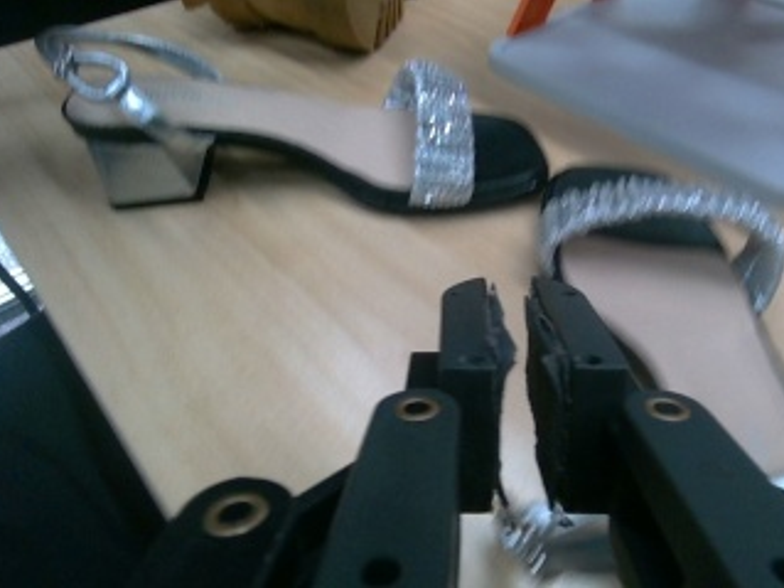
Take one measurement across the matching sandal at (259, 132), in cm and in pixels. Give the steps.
Real size ≈ 23.5 cm
Endpoints: (65, 114), (544, 160)
Size in the image = √((544 - 65)² + (160 - 114)²) = 481 px
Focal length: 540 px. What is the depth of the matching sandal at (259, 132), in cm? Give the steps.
Depth = focal length × real size / size in the image = 540 × 23.5 / 481 = 26.4 cm
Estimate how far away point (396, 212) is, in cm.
28.3
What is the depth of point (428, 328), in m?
0.232
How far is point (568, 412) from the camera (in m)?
0.076
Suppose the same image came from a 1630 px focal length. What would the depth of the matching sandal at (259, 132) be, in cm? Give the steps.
Depth = focal length × real size / size in the image = 1630 × 23.5 / 481 = 79.6 cm
